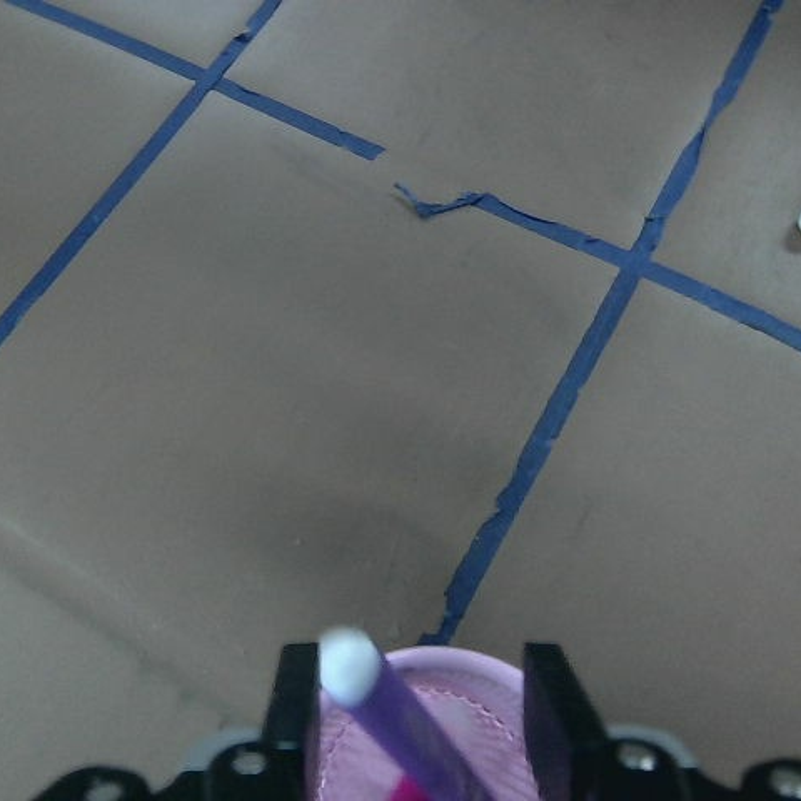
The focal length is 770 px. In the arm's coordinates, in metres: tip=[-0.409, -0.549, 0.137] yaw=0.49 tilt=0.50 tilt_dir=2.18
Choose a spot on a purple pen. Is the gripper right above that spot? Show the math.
Purple pen: pixel (357, 676)
Going straight down, the gripper lands at: (427, 690)
Error right in the image ≈ -0.016 m
Error up in the image ≈ 0.002 m
Image right, in the arm's axes = (cos(yaw), sin(yaw)) = (cos(0.49), sin(0.49)) = (0.882, 0.471)
Image up, in the arm's axes = (-sin(yaw), cos(yaw)) = (-0.471, 0.882)
Move = error right × image right + error up × image up = -0.016 × (0.882, 0.471) + 0.002 × (-0.471, 0.882) = (-0.015, -0.006) m
Goal = tip + move = (-0.409, -0.549) + (-0.015, -0.006) = (-0.424, -0.555) m
Distance to move = √((-0.015)² + (-0.006)²) = 0.016 m
Lined up (within 0.02 m)? 0.016 < 0.02, so yes
